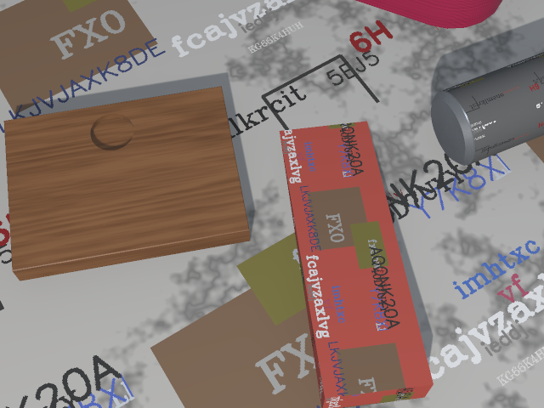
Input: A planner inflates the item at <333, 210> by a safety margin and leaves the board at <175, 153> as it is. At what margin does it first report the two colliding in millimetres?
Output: about 30 mm
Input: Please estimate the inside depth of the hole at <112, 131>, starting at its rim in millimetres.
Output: about 5 mm
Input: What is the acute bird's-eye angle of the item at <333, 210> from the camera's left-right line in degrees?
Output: about 83°
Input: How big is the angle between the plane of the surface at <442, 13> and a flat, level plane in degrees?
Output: about 90°
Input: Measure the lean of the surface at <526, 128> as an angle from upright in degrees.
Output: about 23°
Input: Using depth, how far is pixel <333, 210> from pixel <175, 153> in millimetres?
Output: about 113 mm
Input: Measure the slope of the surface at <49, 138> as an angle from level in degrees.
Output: about 0°
